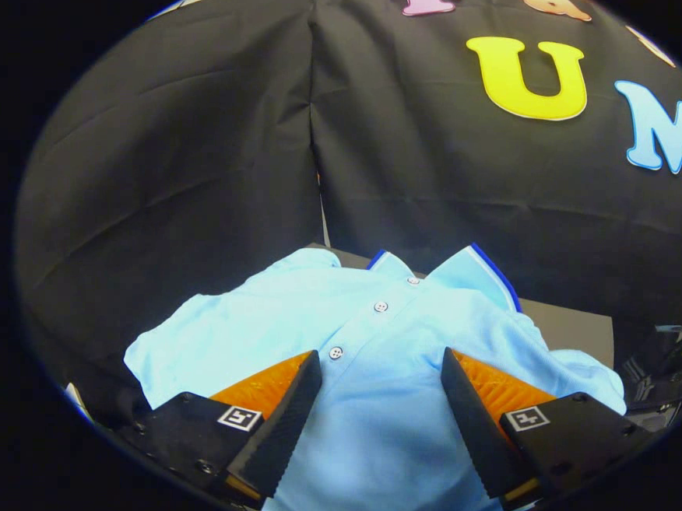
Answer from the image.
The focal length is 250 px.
What distance separates point (479, 112) from the camera? Tell me briefly.

The camera is 47.5 cm from point (479, 112).

distance from camera to point (271, 118)? Tell me briefly.

It's roughly 60.1 cm from the lens.

Tell me if point (429, 70) is nearer to the camera than 20 cm. True or false?

false

Can you tell how far point (175, 281) is from the camera? Tell me briefly.

Depth: 60.1 cm.

Measure the straight-line distance from point (175, 281) to point (297, 141). Tell me briefly.

Just about 56.4 cm.

Tell me the distance from the viewpoint to point (520, 152). Tell me briefly.

Maybe 46.6 cm.

camera to point (301, 90) distance pls
Tell me briefly.

Approximately 60.0 cm.

